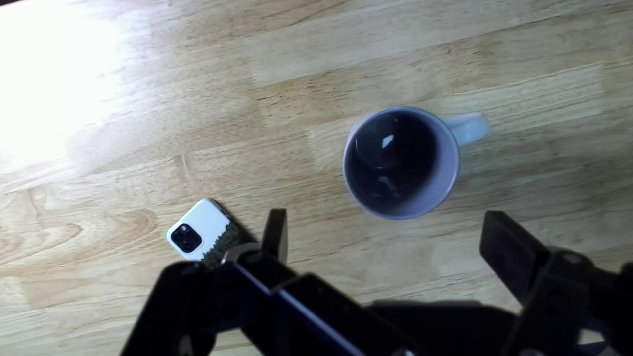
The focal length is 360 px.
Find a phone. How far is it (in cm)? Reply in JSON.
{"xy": [199, 229], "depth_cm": 41.5}
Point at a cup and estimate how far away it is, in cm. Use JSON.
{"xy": [401, 156], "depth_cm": 38.0}
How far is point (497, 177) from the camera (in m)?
0.389
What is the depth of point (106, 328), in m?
0.467
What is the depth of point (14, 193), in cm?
42.8
